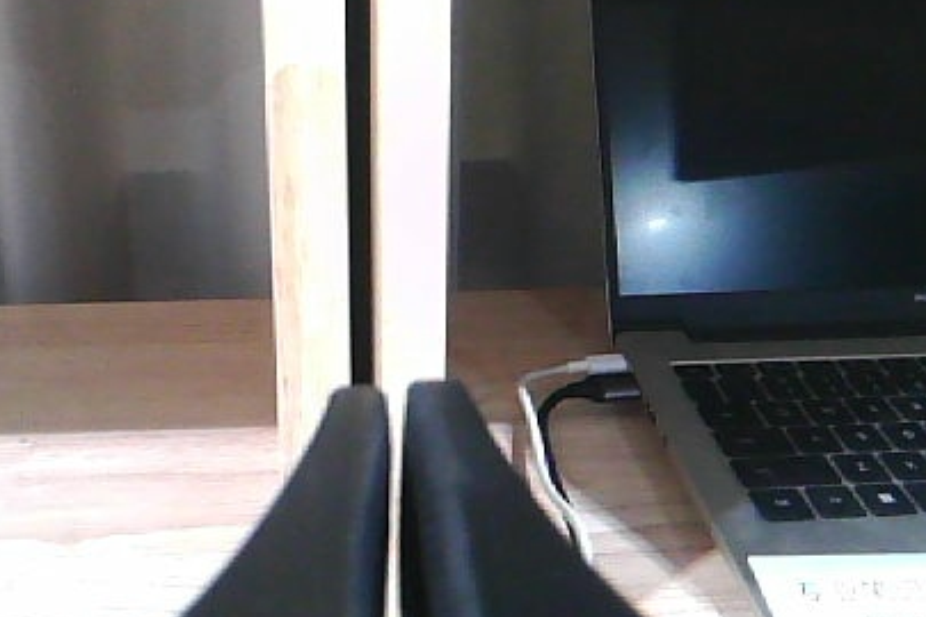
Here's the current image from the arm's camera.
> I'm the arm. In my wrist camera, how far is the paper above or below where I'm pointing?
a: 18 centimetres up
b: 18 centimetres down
b
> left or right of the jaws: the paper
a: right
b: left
a
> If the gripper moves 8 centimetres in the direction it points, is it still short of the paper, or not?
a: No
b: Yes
b
